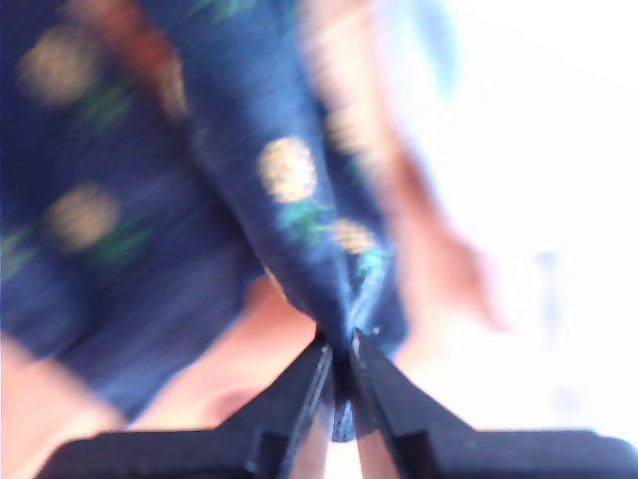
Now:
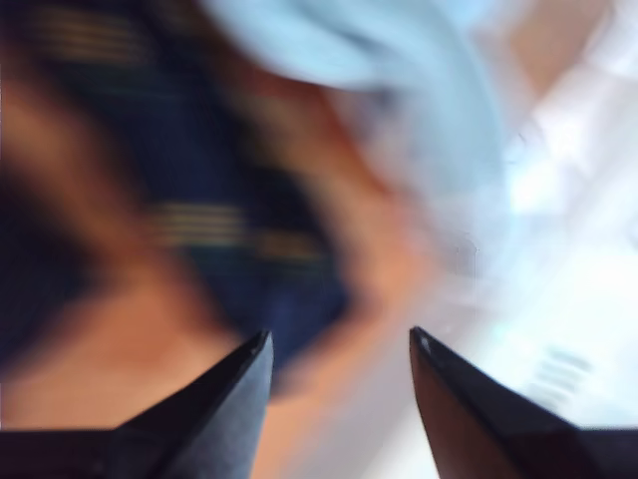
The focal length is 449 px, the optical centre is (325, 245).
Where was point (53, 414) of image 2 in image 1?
out of view
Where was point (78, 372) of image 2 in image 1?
out of view
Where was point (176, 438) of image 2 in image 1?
on the gripper
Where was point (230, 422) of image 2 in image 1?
on the gripper
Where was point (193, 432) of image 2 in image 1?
on the gripper
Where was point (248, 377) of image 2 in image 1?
on the gripper
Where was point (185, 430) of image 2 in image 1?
on the gripper
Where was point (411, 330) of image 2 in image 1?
on the gripper
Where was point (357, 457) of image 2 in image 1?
out of view
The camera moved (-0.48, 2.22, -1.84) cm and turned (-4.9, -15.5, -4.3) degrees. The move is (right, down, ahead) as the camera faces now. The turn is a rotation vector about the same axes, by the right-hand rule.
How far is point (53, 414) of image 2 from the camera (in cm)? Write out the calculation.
Same point in image 1: out of view, so can't triangulate
Depth by eye: about 18.0 cm
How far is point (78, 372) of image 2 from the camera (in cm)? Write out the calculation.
Same point in image 1: out of view, so can't triangulate
Depth by eye: about 17.7 cm
